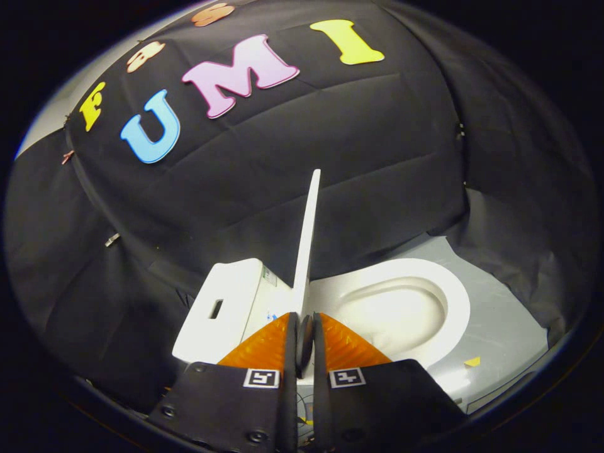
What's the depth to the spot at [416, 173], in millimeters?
743
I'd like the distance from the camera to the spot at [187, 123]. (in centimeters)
62.9
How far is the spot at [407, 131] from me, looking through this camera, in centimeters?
62.8
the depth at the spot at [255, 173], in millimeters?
785
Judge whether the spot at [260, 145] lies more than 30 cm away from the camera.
yep
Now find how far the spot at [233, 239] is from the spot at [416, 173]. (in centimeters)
94.4
